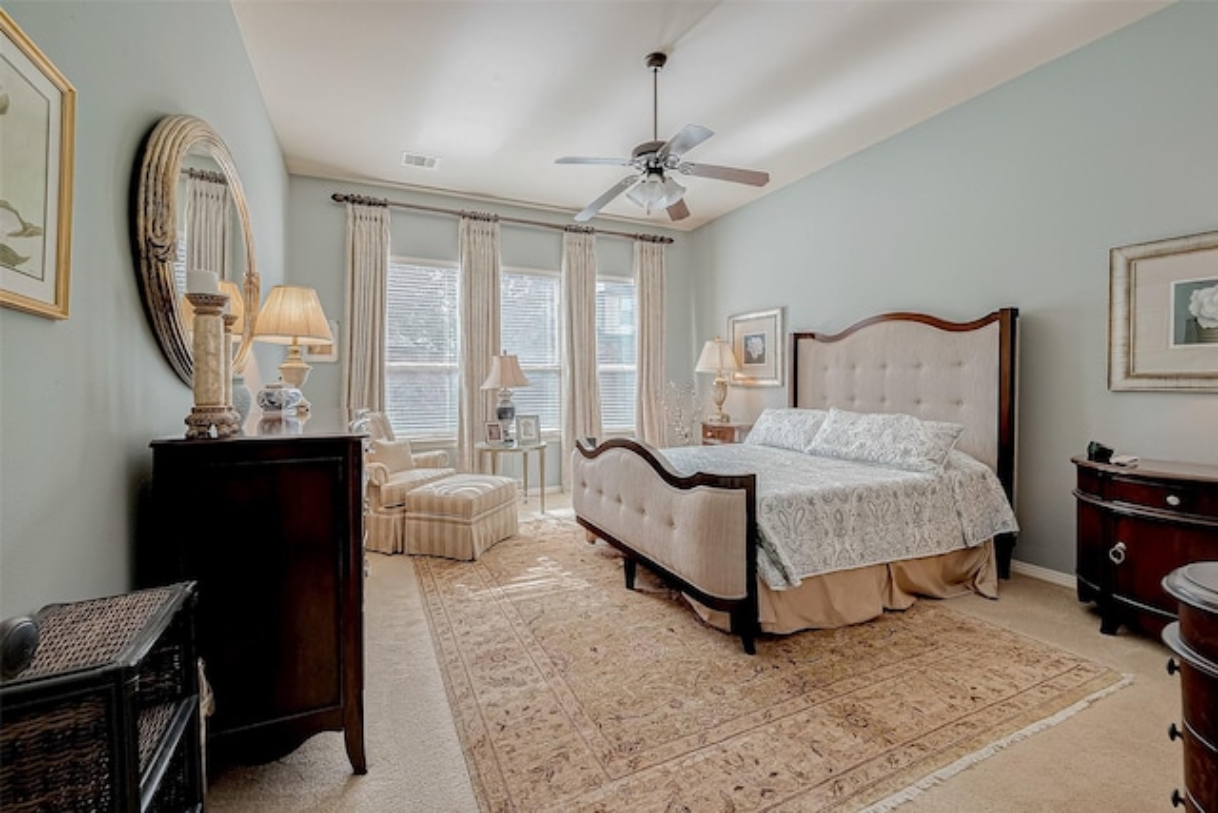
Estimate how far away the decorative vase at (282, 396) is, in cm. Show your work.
Edge pixels: (257, 397), (303, 397)
Real span ≈ 18.2 cm
Span in the image = 303 - 257 = 46 px
Focal length ≈ 540 px
Distance from the camera = focal length × real span / span in the image = 540 × 18.2 / 46 = 213.7 cm
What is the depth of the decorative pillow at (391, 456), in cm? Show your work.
Edge pixels: (368, 456), (412, 456)
Real span ≈ 36.0 cm
Span in the image = 412 - 368 = 44 px
Distance from the camera = focal length × real span / span in the image = 540 × 36.0 / 44 = 441.8 cm
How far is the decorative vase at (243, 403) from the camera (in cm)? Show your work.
Edge pixels: (240, 376), (243, 425)
Real span ≈ 19.0 cm
Span in the image = √((243 - 240)² + (425 - 376)²) = 49 px
Distance from the camera = focal length × real span / span in the image = 540 × 19.0 / 49 = 209.4 cm
